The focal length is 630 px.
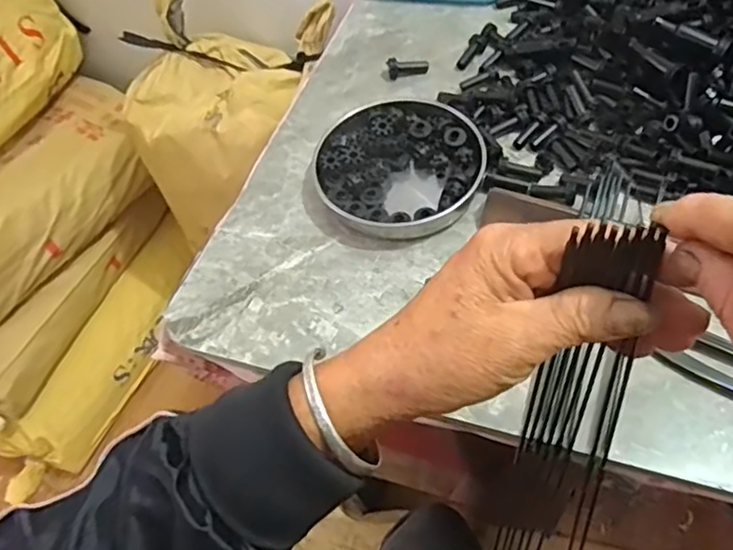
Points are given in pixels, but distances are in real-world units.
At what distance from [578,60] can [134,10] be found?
0.957 meters

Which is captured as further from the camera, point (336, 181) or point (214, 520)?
point (336, 181)

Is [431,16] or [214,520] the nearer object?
[214,520]

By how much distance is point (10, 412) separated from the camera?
1.161 metres

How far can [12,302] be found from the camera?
1.144 meters

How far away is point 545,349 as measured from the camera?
24.2 cm

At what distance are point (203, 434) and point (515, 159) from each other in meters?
0.369

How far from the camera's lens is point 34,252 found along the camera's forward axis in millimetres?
1126

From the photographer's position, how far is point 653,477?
0.396 m

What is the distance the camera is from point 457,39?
646 millimetres

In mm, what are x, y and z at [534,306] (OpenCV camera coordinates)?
(69, 13, 248)

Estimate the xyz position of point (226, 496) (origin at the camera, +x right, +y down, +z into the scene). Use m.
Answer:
(-0.055, 0.091, 0.271)

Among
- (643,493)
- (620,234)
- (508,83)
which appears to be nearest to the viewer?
(620,234)

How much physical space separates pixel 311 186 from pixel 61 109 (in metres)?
0.888

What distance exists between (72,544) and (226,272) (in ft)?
0.899

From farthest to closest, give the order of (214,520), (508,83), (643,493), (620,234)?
(643,493), (508,83), (214,520), (620,234)

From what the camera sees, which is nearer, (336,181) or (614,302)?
(614,302)

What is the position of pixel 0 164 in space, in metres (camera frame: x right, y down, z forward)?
(-0.589, -0.184, 1.144)

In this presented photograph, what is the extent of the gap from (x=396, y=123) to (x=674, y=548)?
0.949 m

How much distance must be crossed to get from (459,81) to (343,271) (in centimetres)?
24.2

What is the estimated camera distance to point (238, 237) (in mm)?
542

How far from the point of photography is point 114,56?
4.309ft

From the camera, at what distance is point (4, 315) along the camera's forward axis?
1.143m
